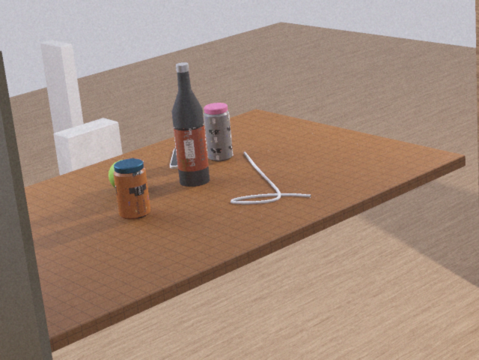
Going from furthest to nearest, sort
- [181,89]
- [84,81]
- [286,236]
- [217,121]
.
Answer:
[84,81] > [217,121] > [181,89] > [286,236]

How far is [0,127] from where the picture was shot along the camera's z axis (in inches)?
72.99

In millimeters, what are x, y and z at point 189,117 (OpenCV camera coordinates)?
(-120, -151, 2649)

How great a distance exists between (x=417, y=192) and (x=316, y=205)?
268.8cm

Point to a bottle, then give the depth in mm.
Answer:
(189, 133), 2661 mm

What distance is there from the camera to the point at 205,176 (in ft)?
8.90

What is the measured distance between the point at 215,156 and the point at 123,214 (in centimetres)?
41.4

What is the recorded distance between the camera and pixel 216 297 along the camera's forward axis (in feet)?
13.96

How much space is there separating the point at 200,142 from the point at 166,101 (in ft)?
14.38

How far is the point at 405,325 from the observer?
3898 mm

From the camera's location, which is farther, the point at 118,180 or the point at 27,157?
the point at 27,157

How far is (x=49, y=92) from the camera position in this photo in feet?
16.45

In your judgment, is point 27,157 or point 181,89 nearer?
point 181,89

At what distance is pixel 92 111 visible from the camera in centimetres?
696.6

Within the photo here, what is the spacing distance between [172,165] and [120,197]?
356 millimetres

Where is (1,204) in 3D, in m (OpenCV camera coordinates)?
(-0.419, 0.043, 1.935)

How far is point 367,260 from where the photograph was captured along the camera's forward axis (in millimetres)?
4450

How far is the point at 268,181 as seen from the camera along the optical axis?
2.68 meters
